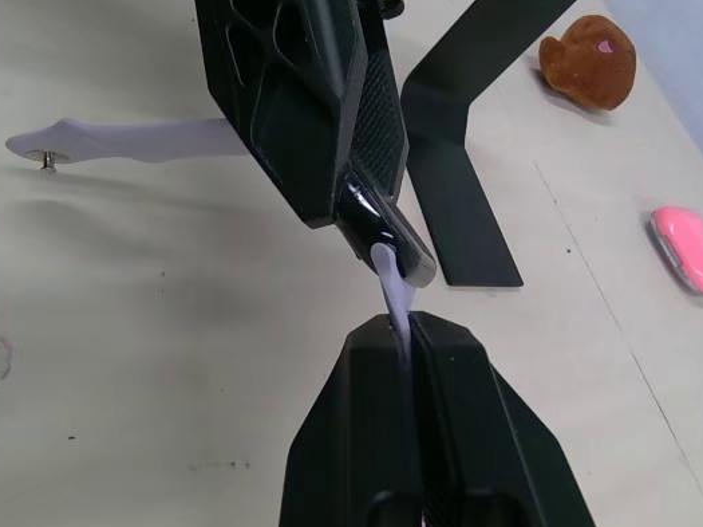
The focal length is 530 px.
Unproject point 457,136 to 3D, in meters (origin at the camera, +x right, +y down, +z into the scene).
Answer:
(0.063, -0.076, 0.312)

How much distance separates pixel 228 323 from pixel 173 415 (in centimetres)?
3.6

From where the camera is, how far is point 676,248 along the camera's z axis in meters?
0.403

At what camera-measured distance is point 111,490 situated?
0.133m

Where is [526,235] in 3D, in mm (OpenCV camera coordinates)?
(106, -17, 314)

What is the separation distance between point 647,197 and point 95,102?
1.458 feet

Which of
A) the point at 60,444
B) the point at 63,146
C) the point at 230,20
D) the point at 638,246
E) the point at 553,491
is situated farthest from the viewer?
the point at 638,246

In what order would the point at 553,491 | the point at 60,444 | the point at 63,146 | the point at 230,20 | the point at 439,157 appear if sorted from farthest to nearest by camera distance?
1. the point at 439,157
2. the point at 63,146
3. the point at 60,444
4. the point at 230,20
5. the point at 553,491

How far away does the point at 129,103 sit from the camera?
19.6 centimetres

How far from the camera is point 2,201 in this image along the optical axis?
0.153 metres

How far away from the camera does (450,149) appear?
30.9cm

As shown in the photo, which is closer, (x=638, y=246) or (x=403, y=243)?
(x=403, y=243)

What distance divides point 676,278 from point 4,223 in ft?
1.453

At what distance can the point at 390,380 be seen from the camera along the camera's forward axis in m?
0.070

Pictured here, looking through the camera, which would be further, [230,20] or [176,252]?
[176,252]

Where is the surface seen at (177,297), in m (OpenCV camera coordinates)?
(-0.057, 0.011, 0.170)

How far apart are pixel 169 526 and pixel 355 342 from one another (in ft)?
0.313

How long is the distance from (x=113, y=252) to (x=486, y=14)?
0.194 m

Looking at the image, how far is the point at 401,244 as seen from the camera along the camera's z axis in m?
0.099

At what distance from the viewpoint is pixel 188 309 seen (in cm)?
17.0

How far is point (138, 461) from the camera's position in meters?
0.140

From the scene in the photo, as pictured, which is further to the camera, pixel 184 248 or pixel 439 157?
pixel 439 157

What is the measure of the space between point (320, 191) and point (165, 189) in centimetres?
11.7
